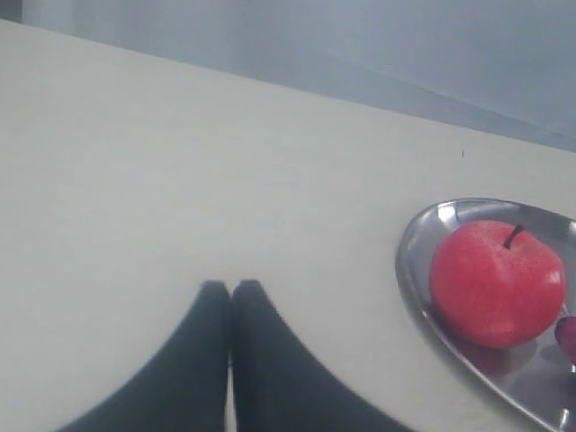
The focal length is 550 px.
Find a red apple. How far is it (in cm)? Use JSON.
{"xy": [496, 282], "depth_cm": 33.5}
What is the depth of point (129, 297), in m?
0.349
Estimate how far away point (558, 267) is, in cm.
33.9
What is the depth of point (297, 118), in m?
0.606
